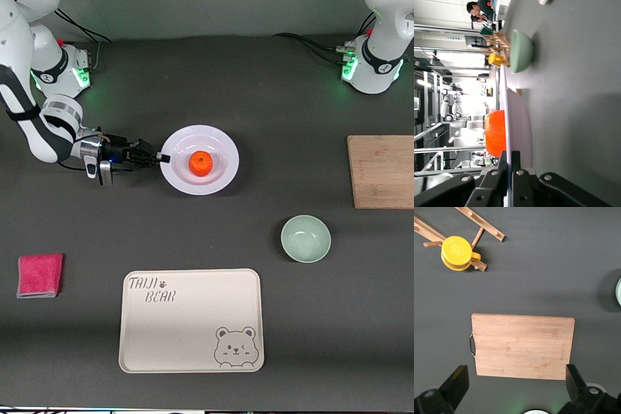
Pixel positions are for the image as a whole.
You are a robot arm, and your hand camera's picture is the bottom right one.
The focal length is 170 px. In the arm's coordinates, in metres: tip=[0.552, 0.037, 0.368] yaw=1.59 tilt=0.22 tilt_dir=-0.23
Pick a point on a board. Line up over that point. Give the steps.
Board: pixel (522, 345)
Spot straight below the gripper: (531, 296)
Offset right in the picture: about -0.032 m
Offset up in the picture: about -0.163 m
Picture right, in the arm's axes = (cos(yaw), sin(yaw)) = (cos(1.59), sin(1.59)) = (-0.019, 1.000)
Picture up, in the arm's axes = (-sin(yaw), cos(yaw)) = (-1.000, -0.019)
Move = offset right * picture right + offset up * picture up = -0.032 * (-0.019, 1.000) + (-0.163) * (-1.000, -0.019) = (0.164, -0.029) m
Goal = tip + move = (0.552, 0.037) + (0.164, -0.029) = (0.716, 0.008) m
Distance to move = sqrt(0.164^2 + (-0.029)^2) = 0.167 m
Already lined up (within 0.02 m)? 0.167 >= 0.02, so no
